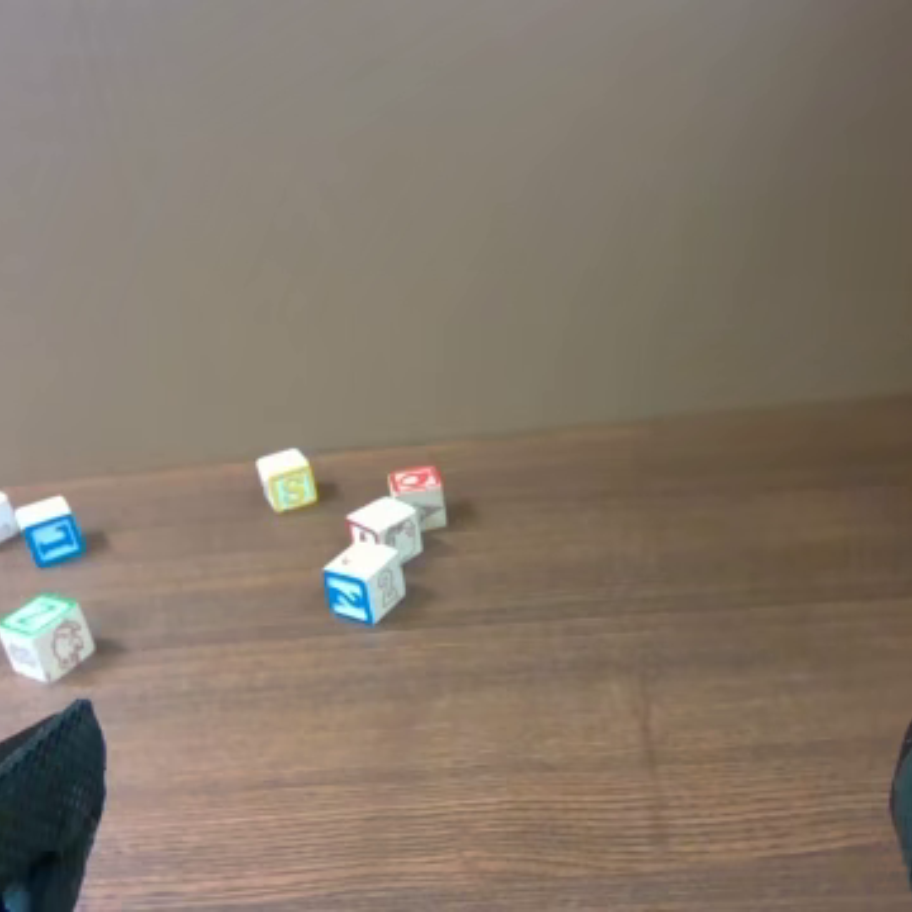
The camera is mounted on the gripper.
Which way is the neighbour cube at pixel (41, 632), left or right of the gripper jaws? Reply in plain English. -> Left, that's it.
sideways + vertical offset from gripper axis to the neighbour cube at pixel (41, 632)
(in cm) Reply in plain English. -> The gripper should go 23.0 centimetres to the left and 17.9 centimetres down.
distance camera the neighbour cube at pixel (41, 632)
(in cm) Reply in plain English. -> Estimated at 40.8 centimetres.
